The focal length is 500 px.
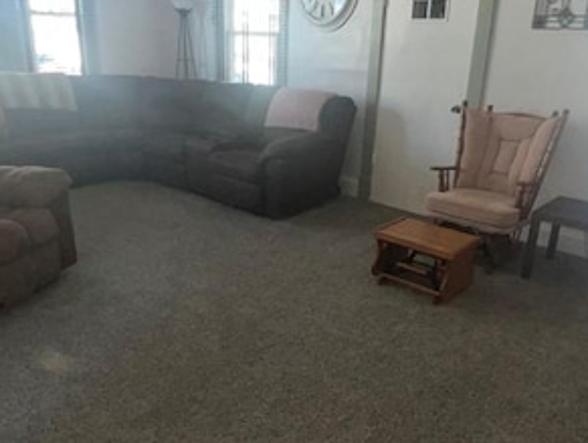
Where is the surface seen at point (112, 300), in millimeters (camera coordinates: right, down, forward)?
(-939, 417, 2667)

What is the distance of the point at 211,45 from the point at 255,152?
6.91ft

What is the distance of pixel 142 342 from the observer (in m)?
2.30

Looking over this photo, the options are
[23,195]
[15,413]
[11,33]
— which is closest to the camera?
[15,413]

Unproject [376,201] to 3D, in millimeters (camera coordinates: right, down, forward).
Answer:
(748, -171, 4418)

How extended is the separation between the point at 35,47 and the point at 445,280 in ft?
15.7

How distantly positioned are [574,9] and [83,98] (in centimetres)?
426

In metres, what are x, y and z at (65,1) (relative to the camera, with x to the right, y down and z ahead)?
(-2.27, -2.20, 5.23)

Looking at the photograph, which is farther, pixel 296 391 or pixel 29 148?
pixel 29 148

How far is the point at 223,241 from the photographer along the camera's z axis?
3.49m

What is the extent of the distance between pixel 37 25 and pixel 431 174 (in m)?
4.18

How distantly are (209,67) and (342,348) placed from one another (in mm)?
4324

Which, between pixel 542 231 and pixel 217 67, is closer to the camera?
pixel 542 231

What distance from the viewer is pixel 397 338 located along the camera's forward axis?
2.35 meters

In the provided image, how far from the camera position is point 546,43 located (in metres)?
3.22

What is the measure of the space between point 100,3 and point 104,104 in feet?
3.45

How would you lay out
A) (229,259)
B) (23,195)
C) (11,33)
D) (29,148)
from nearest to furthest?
(23,195) → (229,259) → (29,148) → (11,33)

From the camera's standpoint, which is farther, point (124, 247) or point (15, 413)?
point (124, 247)

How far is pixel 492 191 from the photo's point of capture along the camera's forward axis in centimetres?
333

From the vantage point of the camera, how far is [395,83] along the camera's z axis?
13.3 feet

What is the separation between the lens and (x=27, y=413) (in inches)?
73.4

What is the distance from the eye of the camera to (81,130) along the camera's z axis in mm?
4769

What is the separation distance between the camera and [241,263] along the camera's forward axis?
10.3ft
